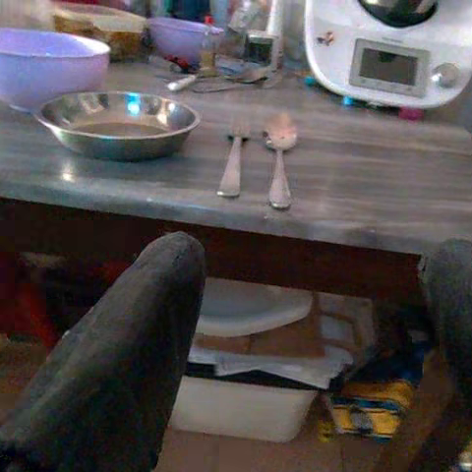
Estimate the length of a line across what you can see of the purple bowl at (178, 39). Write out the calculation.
Physical span ≈ 8.8 cm
Endpoints: (151, 33), (201, 44)
Span in the image = √((201 - 151)² + (44 - 33)²) = 51 px
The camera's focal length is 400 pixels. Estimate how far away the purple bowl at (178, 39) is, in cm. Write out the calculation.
Depth = focal length × physical span / span in the image = 400 × 8.8 / 51 = 69.0 cm
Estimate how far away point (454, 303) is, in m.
0.083
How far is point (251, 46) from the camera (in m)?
0.733
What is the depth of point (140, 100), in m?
0.402
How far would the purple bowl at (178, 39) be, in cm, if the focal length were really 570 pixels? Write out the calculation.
Depth = focal length × physical span / span in the image = 570 × 8.8 / 51 = 98.4 cm
